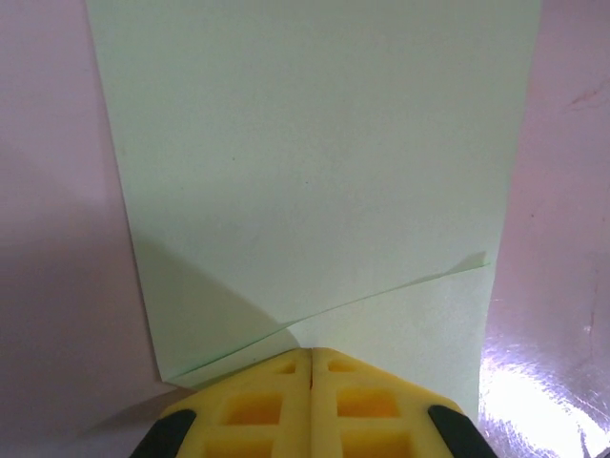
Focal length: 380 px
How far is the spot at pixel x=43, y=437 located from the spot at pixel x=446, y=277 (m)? 0.103m
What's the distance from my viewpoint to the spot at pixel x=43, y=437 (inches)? 2.7in
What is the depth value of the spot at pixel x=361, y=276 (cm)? 9.5cm
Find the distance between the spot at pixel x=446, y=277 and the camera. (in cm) 11.1cm
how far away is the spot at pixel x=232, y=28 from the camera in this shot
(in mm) 64mm
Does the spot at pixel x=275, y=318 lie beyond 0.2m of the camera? No
